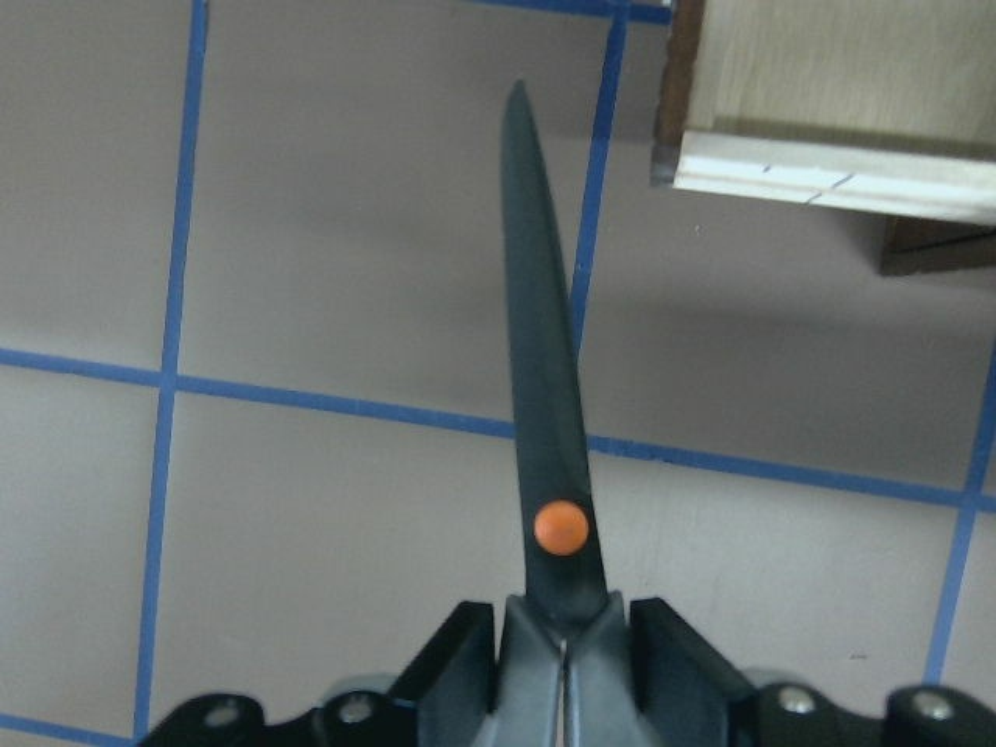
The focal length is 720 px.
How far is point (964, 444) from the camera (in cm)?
40.8
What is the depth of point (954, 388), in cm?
40.5
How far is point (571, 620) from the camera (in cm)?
14.4
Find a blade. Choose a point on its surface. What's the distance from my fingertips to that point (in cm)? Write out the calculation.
Where the fingertips would meet: at (557, 634), depth ≈ 16.0 cm
Blade: at (565, 584), depth ≈ 14.2 cm
Forward = object depth - fingertip depth = 14.2 - 16.0 = -1.8 cm
Right of the fingertips ≈ 0.0 cm
Down from the fingertips ≈ -1.7 cm
Distance = √(forward² + right² + down²) = √((-1.8)² + 0.0² + (-1.7)²) = 2.5 cm
